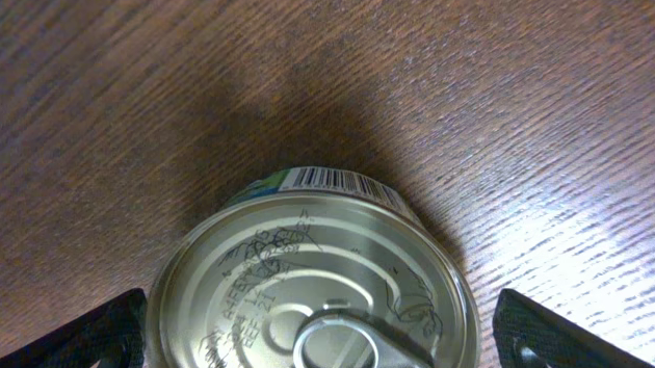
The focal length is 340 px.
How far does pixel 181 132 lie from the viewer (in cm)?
9.9

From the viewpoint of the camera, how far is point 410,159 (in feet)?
0.323

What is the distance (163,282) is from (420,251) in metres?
0.060

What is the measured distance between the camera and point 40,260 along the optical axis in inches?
4.38

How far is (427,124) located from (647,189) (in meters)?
0.067

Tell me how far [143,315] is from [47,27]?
85 mm

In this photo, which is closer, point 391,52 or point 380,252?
point 380,252

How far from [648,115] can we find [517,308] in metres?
0.065

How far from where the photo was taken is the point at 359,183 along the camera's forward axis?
8.4 centimetres

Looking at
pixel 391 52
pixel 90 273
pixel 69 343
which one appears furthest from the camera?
pixel 90 273

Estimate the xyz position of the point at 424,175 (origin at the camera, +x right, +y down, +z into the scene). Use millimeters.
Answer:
(29, -3, 99)

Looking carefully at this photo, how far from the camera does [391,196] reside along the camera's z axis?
3.48 inches

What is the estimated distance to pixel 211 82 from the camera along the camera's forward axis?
9.5 cm

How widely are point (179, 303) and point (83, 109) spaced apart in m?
0.066

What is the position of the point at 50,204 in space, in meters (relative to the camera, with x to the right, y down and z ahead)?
(-0.089, 0.007, 0.106)

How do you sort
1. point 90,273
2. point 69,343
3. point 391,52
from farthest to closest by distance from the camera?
point 90,273, point 391,52, point 69,343

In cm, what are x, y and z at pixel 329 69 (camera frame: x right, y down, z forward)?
(0.0, -3.2, 9.3)

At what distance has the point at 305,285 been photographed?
0.241 feet

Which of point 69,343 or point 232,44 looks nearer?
point 69,343

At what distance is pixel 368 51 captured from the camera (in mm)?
92

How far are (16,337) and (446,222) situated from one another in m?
0.155

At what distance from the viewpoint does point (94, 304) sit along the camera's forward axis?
11.5 centimetres
